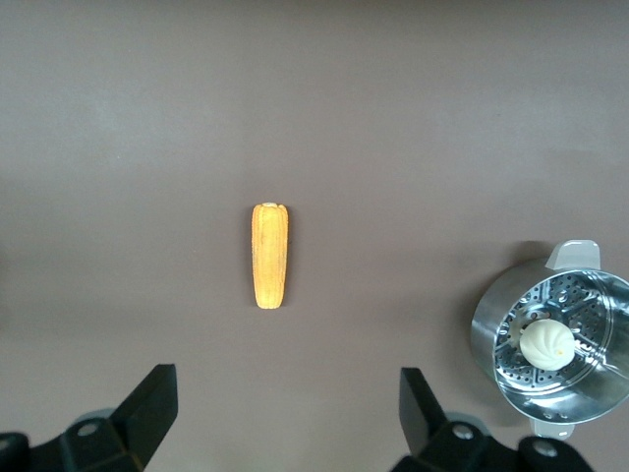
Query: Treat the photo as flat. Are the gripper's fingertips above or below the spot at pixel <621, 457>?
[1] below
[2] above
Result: 2
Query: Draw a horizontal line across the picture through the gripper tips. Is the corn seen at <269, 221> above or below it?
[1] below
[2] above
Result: 2
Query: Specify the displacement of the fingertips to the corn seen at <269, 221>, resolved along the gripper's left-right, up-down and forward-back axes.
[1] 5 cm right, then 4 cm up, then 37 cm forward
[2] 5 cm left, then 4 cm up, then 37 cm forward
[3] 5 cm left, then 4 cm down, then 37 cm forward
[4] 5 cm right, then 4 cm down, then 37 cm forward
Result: 2
